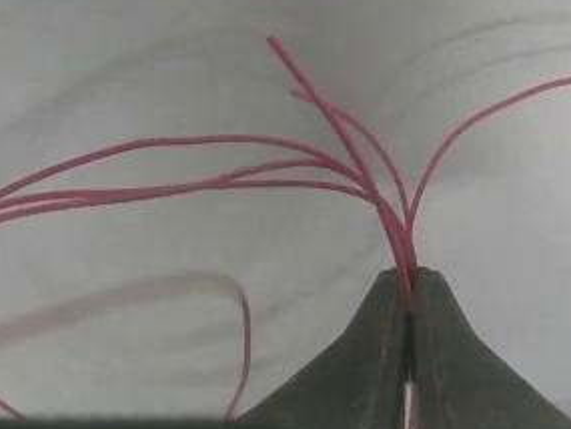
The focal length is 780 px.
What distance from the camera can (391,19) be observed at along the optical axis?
0.567 ft

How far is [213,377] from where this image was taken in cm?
21.6

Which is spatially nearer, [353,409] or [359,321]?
[353,409]

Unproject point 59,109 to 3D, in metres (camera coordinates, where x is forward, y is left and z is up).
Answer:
(0.189, 0.051, 0.025)

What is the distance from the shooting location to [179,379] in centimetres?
21.7

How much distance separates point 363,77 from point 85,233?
79 mm

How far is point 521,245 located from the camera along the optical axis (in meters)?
0.192

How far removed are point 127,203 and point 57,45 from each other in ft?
0.131

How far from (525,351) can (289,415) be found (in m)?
0.138

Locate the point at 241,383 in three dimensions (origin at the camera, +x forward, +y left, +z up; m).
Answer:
(0.215, 0.011, -0.045)

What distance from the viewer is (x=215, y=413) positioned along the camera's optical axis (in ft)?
0.719

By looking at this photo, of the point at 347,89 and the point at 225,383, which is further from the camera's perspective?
the point at 225,383

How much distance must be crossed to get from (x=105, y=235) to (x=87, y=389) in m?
0.047

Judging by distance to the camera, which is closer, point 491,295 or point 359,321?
point 359,321

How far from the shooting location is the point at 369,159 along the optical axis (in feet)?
0.606

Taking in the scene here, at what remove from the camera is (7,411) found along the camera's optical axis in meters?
0.226

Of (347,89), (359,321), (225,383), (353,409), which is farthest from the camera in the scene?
(225,383)

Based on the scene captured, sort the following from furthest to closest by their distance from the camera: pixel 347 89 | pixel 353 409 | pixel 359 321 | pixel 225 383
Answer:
pixel 225 383, pixel 347 89, pixel 359 321, pixel 353 409

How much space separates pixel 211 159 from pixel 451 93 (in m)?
0.059

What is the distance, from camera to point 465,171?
0.609 feet

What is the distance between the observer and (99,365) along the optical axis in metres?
0.218

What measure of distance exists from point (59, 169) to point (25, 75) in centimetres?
2.3

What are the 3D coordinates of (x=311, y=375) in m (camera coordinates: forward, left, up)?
(0.095, -0.003, -0.019)
